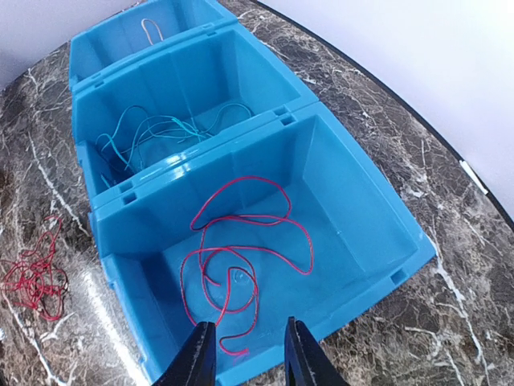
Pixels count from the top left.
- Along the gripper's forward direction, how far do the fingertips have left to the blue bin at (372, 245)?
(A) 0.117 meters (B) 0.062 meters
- A
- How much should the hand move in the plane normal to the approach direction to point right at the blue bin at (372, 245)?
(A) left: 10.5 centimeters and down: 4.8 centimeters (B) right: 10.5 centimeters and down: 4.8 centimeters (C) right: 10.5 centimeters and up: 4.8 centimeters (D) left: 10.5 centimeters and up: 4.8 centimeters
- B
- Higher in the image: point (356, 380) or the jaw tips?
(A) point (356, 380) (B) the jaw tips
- B
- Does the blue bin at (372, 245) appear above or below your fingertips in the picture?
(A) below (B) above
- B
